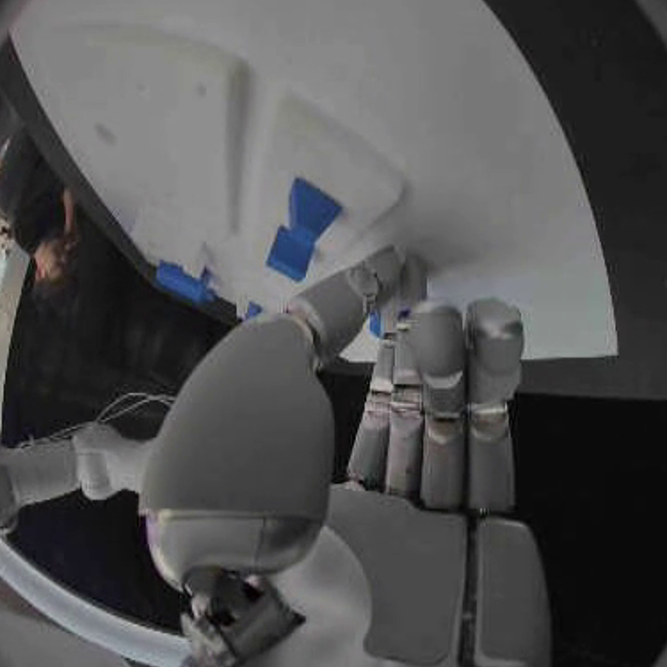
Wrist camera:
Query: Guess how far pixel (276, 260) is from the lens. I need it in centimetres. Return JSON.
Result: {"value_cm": 11.5}
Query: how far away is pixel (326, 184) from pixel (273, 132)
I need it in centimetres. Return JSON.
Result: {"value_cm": 2.5}
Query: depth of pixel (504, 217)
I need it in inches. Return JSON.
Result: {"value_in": 2.9}
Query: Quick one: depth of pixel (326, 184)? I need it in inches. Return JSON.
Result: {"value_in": 3.4}
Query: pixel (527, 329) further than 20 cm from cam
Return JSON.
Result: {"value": false}
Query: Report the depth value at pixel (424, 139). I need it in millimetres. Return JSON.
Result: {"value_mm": 63}
